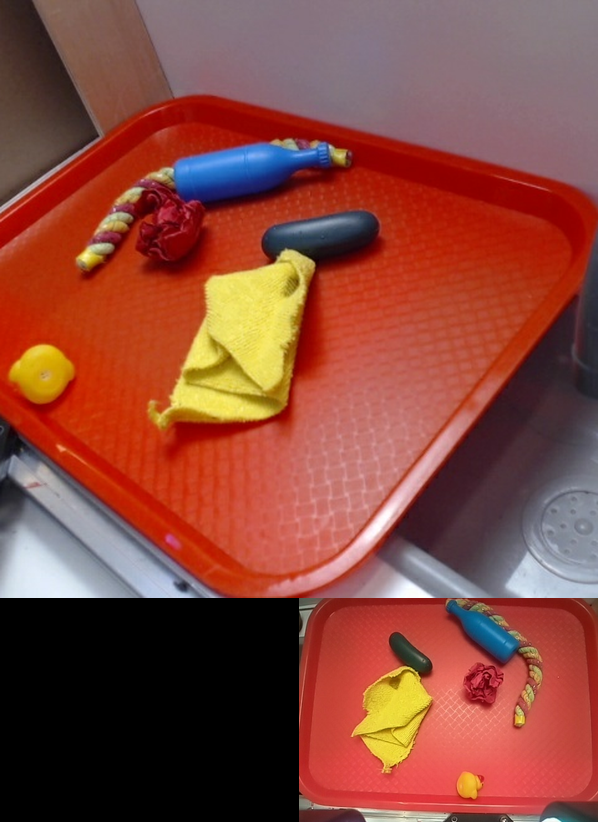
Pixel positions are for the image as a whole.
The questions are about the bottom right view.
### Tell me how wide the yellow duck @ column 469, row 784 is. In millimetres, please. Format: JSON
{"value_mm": 29}

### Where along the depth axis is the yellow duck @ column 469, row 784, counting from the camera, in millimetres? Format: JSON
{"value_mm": 265}

